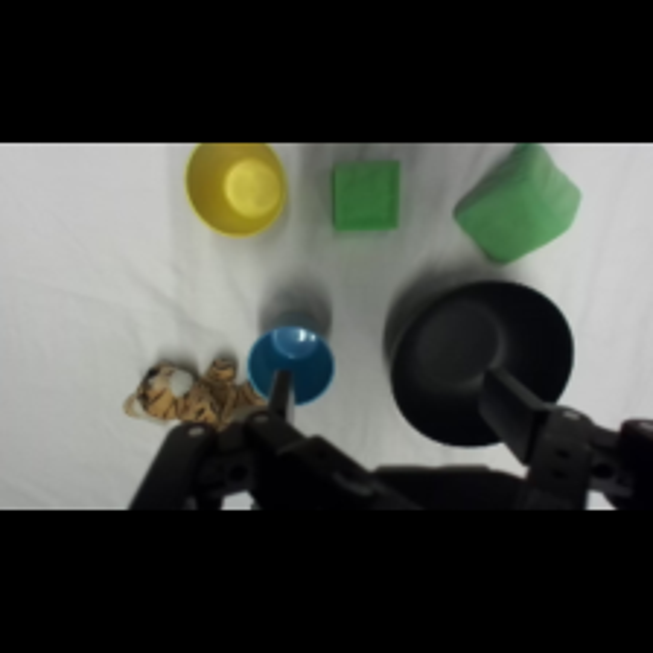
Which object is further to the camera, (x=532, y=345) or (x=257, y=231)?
(x=532, y=345)

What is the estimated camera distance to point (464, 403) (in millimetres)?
410

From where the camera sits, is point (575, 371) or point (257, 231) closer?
point (257, 231)

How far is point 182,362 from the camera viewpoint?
40.3cm

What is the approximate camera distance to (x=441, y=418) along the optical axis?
0.396 metres

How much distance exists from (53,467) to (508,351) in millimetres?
569

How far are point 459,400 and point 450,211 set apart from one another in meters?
0.212

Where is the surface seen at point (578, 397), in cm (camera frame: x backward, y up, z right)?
(-42.5, -8.1, 30.3)

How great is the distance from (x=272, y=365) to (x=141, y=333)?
0.153 metres

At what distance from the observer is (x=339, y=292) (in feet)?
1.249

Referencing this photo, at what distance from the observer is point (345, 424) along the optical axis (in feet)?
1.414

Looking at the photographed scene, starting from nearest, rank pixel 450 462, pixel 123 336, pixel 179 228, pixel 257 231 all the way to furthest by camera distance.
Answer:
pixel 257 231
pixel 179 228
pixel 123 336
pixel 450 462

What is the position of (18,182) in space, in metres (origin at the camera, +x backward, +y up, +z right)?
(-0.342, 0.145, -0.300)

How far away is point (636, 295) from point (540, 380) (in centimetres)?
15.1

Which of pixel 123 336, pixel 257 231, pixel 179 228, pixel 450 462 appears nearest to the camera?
pixel 257 231

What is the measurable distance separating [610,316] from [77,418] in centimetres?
63.0

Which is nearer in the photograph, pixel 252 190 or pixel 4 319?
pixel 252 190

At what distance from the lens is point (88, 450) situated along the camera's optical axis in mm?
437

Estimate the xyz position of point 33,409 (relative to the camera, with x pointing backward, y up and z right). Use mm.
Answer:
(-418, -94, -349)

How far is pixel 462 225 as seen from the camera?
0.351 m

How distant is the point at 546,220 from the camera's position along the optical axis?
318 millimetres

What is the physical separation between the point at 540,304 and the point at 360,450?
26.2 cm

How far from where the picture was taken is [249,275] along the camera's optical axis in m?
0.374
